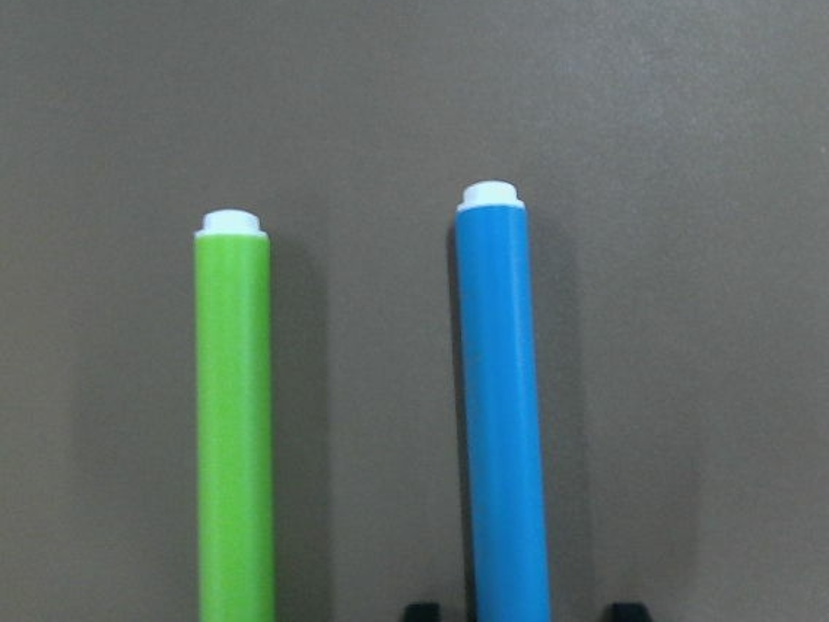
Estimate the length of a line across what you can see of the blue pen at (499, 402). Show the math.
True span ≈ 1.5 cm
Opposite edges: (466, 404), (536, 400)
Apparent span = √((536 − 466)² + (404 − 400)²) = 70 px
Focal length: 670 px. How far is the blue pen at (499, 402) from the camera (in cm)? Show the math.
Distance = focal length × true span / apparent span = 670 × 1.5 / 70 = 14.4 cm
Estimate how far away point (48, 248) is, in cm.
15.9
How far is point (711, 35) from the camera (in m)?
0.162
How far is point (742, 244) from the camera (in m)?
0.158
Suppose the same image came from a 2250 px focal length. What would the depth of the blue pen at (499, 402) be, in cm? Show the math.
Distance = focal length × true span / apparent span = 2250 × 1.5 / 70 = 48.2 cm
